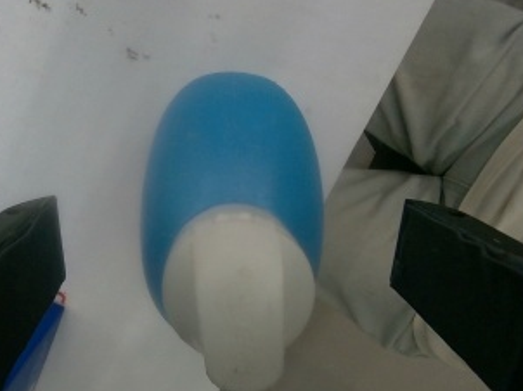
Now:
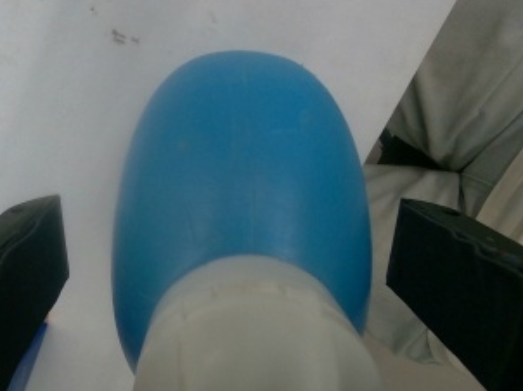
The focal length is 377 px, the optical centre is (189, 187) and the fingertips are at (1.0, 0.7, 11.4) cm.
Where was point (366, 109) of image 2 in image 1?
[346, 118]
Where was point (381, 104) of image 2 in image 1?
[360, 113]
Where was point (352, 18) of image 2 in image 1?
[332, 39]
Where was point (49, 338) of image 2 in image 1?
[65, 320]
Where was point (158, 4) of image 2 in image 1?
[166, 26]
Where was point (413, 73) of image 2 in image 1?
[386, 86]
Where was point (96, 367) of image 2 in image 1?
[108, 348]
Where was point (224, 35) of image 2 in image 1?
[223, 53]
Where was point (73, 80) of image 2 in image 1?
[92, 91]
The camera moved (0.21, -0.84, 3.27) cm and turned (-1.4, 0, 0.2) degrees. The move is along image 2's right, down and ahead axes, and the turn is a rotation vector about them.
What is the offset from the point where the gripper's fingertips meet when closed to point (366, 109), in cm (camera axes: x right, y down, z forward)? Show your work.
In image 1: (346, 118)
Lens distortion: small
With the camera's turn undone = (346, 118) rotated by (1.4, 0, -0.2) degrees = (346, 108)
Disparity in x = 346 − 366 = -20 px
Pixels from centre = 346 − 189 = 157 px
Depth = (focal length × move right − pixels from centre × move ahead) ÷ disparity = (377 × 0.21 − 157 × 3.27) ÷ (-20) = (79.17 − 513.39) ÷ (-20) = -434.22 ÷ (-20) = 21.7 cm
Right of the camera = (x − centre x) × depth ÷ focal length = (366 − 189) × 21.7 ÷ 377 = 10.2 cm
Down from the camera = (y − centre y) × depth ÷ focal length = (109 − 187) × 21.7 ÷ 377 = -4.5 cm
From the fingertips = (right, down, depth) − fingertips = (10.2, -4.5, 21.7) − (1.0, 0.7, 11.4) = (9.2, -5.2, 10.3) cm
Is that point where the fingertips would close? no
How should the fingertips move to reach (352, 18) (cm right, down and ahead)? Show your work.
In image 1: (332, 39)
Lens distortion: small
With the camera's turn undone = (332, 39) rotated by (1.4, 0, -0.2) degrees = (333, 28)
Disparity in x = 333 − 352 = -19 px
Pixels from centre = 333 − 189 = 144 px
Depth = (focal length × move right − pixels from centre × move ahead) ÷ disparity = (377 × 0.21 − 144 × 3.27) ÷ (-19) = (79.17 − 470.88) ÷ (-19) = -391.71 ÷ (-19) = 20.6 cm
Right of the camera = (x − centre x) × depth ÷ focal length = (352 − 189) × 20.6 ÷ 377 = 8.9 cm
Down from the camera = (y − centre y) × depth ÷ focal length = (18 − 187) × 20.6 ÷ 377 = -9.2 cm
From the fingertips = (right, down, depth) − fingertips = (8.9, -9.2, 20.6) − (1.0, 0.7, 11.4) = (7.9, -9.9, 9.2) cm
Is that point where the fingertips would close? no
